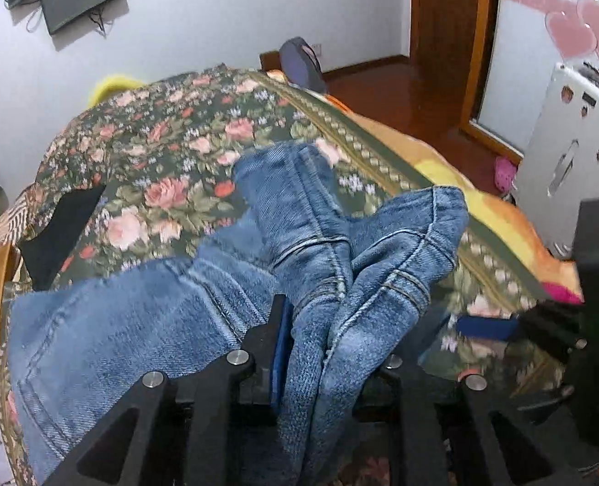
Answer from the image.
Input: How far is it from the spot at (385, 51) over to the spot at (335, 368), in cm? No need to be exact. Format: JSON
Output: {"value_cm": 233}
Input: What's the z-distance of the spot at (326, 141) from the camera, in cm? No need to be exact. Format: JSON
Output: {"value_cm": 35}
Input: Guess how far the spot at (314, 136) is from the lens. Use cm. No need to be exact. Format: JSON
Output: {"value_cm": 36}
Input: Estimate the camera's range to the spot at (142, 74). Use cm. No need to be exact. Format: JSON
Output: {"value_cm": 107}
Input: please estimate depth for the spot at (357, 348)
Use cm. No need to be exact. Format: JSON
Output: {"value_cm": 8}
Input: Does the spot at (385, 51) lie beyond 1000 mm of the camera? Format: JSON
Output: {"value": true}
